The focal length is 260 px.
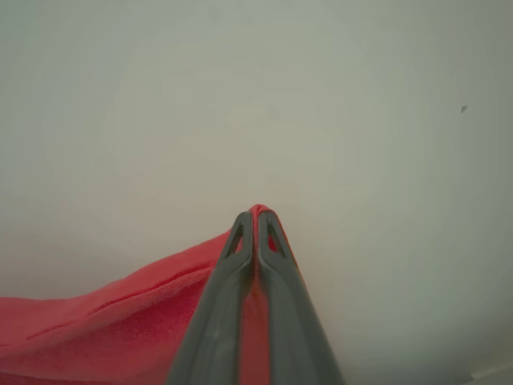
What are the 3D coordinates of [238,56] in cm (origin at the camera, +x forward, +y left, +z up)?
(24.4, 1.6, 12.2)

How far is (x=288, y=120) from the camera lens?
255mm

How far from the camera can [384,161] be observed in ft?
0.84

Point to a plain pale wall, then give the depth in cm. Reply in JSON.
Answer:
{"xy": [297, 107], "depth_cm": 25.0}

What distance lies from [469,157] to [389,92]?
0.10 metres

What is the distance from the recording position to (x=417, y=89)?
9.19 inches

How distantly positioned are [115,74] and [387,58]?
0.25 metres

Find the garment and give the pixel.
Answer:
[83, 332]

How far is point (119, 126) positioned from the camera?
27.5cm

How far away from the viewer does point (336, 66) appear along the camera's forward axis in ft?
0.77

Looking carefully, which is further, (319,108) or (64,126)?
(64,126)

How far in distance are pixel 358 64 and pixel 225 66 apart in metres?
0.12

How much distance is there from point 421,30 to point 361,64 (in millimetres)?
53

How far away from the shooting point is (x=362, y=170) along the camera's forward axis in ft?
0.85

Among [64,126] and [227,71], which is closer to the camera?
[227,71]

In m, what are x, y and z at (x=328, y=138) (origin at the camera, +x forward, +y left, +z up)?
(0.256, -0.070, 0.052)

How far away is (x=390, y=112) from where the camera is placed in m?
0.24

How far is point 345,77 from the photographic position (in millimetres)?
237
